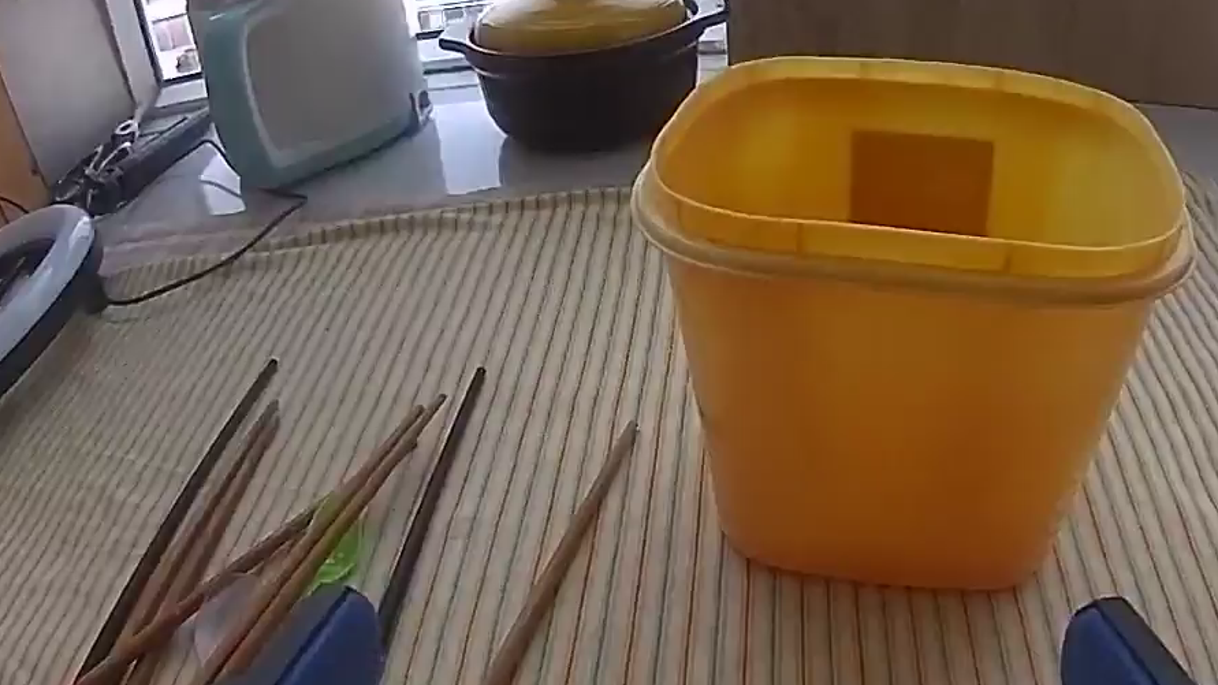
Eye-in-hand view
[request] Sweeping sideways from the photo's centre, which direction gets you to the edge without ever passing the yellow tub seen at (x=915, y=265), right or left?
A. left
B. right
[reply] A
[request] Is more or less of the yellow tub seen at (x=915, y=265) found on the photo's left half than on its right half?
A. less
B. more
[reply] A
